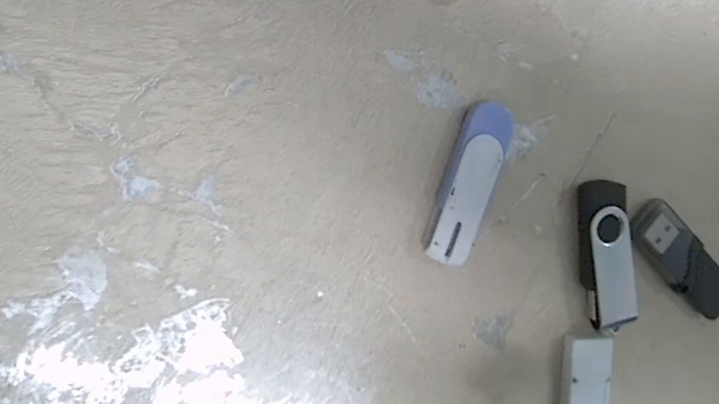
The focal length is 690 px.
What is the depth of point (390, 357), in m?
0.261
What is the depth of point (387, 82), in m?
0.256
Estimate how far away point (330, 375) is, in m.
0.256
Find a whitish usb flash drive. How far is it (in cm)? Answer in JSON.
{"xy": [473, 170], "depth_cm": 25.8}
